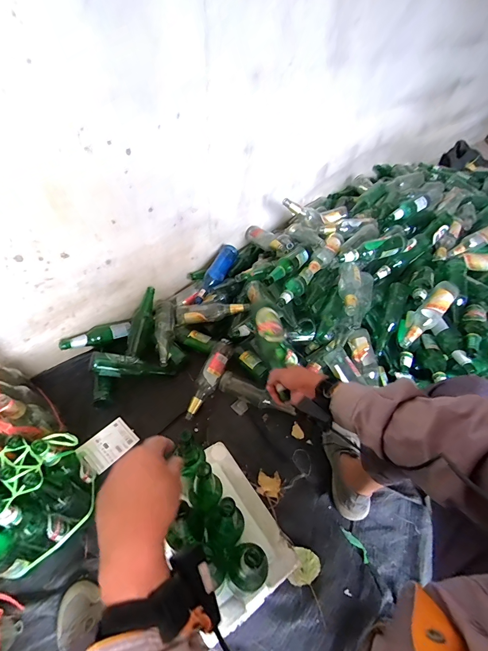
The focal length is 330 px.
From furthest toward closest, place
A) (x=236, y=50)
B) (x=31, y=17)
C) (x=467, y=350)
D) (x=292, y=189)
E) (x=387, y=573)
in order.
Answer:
(x=292, y=189), (x=467, y=350), (x=236, y=50), (x=387, y=573), (x=31, y=17)

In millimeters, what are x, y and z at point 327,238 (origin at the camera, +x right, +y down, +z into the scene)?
(299, -312, 1171)

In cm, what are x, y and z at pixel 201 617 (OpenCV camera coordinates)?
(-3.6, 25.0, 27.9)

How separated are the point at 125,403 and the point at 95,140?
713 millimetres

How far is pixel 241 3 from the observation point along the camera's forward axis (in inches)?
31.08

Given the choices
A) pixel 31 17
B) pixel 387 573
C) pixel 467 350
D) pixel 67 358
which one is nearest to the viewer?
pixel 31 17

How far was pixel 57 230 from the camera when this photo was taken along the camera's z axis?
32.01 inches

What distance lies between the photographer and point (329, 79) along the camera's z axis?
1129mm

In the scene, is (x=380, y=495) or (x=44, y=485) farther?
(x=380, y=495)

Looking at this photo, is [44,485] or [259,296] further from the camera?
[259,296]

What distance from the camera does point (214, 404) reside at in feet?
3.393

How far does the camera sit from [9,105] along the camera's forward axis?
0.612 meters

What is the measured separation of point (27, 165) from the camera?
0.687 meters

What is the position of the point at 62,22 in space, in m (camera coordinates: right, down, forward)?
(-0.336, -0.560, 0.602)

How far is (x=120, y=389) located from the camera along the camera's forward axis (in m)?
1.002

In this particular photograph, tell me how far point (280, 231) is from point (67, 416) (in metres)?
1.085

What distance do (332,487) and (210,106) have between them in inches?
43.42

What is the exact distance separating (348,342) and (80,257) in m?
0.851

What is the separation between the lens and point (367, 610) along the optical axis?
2.352 feet

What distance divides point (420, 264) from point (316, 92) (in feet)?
2.332

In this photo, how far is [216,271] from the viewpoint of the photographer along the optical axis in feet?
3.926

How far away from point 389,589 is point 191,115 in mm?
1268

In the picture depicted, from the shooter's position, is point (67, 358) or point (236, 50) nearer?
point (236, 50)
